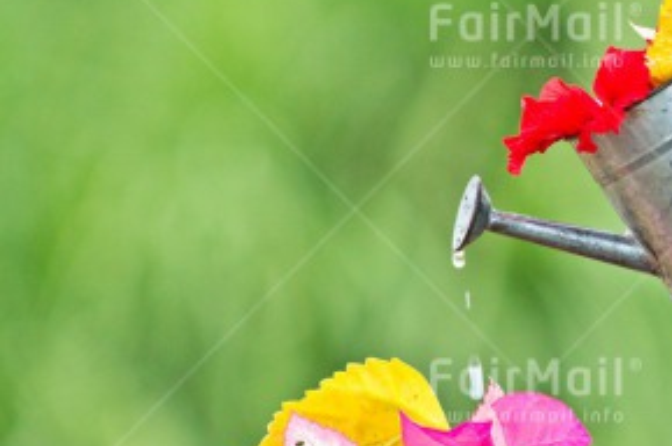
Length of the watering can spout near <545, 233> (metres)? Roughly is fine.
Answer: 0.07m
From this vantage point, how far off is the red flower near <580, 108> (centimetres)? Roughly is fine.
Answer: 81cm
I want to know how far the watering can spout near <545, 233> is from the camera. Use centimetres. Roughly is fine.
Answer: 86cm
